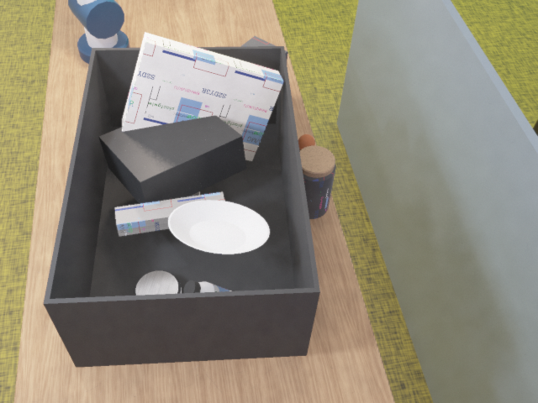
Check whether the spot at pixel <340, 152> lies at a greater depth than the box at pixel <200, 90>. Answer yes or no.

Yes.

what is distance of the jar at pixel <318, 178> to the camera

Maybe 44.7 inches.

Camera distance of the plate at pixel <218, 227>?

Maybe 40.5 inches.

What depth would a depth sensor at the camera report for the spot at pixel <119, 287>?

It's about 43.7 inches away.

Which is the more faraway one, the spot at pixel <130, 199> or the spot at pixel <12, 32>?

My answer is the spot at pixel <12, 32>.

